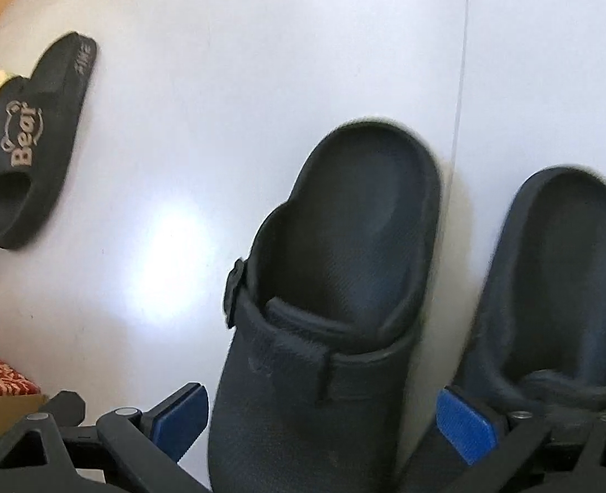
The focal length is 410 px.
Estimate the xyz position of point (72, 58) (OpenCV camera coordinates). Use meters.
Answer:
(-0.237, -0.199, 0.337)

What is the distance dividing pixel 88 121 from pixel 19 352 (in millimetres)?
221

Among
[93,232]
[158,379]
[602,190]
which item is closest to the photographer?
[602,190]

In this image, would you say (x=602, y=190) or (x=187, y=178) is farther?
(x=187, y=178)

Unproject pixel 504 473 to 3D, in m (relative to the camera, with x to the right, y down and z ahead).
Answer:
(0.037, 0.040, 0.058)

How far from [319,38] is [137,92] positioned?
0.166m

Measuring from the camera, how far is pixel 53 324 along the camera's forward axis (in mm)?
287

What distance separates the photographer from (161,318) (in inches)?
10.42

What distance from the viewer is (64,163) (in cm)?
31.2

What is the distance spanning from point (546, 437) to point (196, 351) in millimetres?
223

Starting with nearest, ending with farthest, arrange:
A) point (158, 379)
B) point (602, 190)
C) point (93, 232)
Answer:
point (602, 190) < point (158, 379) < point (93, 232)

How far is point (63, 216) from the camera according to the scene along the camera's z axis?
12.26 inches

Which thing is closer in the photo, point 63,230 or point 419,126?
point 419,126

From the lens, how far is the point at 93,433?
0.077 m

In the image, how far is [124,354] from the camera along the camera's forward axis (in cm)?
26.5

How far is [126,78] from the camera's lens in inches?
13.36

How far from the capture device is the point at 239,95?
299 millimetres

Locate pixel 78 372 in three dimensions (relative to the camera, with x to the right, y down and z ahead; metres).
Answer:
(-0.176, 0.093, 0.270)

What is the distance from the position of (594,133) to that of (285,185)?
8.97 inches

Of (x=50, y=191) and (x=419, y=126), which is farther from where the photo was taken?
(x=50, y=191)

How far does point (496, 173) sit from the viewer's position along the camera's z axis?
240 millimetres

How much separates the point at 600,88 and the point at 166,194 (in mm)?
346

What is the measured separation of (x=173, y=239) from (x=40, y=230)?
154 mm
